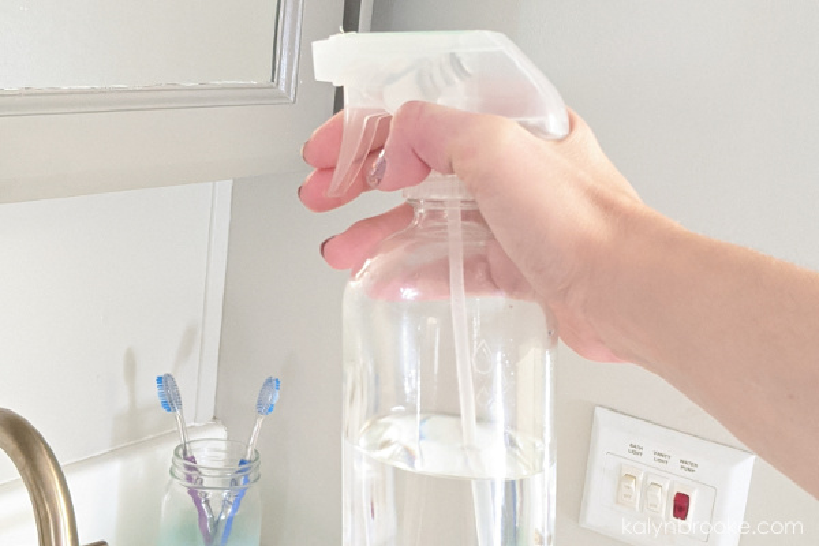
The camera is separated from point [715, 108] by 0.72 m.
The 3D distance between the spray trigger seen at [356, 145] and the white spray nozzle seen at [430, 79] comes to 0.05 m.
The camera sees the bottle neck at a depth of 0.57 m.
The depth of the spray trigger is 0.56 m.
The white spray nozzle lies at roughly 0.53 m from the camera.
In the real scene, point [2, 14] and the bottle neck seen at [445, 210] are separated by 0.19 m, point to point.
